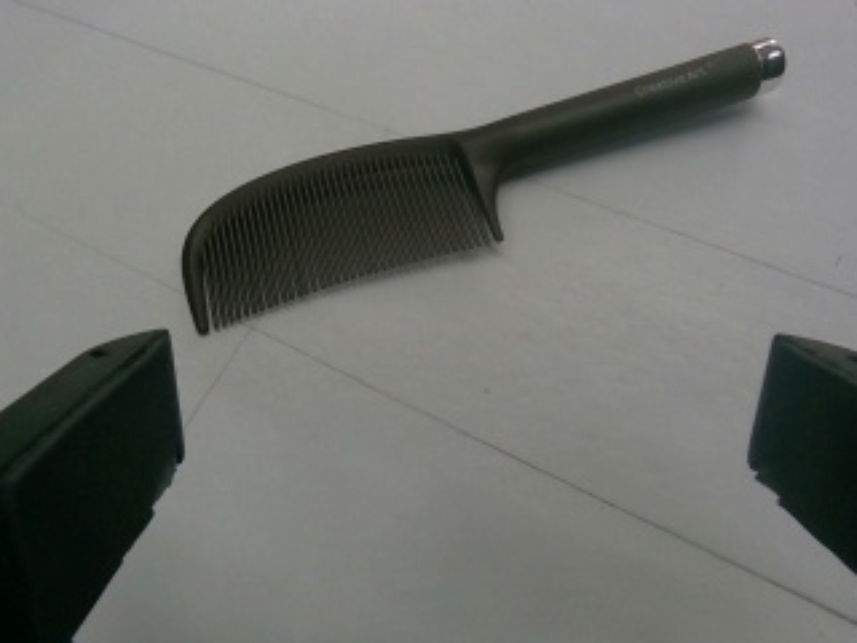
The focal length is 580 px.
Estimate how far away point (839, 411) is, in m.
0.076
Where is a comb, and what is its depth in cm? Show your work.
Position in the image: (373, 207)
Endpoints: (183, 269), (772, 86)
Size in pixels = √((772 - 183)² + (269 - 86)²) = 617 px
Physical size ≈ 21.8 cm
Distance from the camera = focal length × physical size / size in pixels = 580 × 21.8 / 617 = 20.5 cm
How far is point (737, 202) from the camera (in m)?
0.200
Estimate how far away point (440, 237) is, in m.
0.199
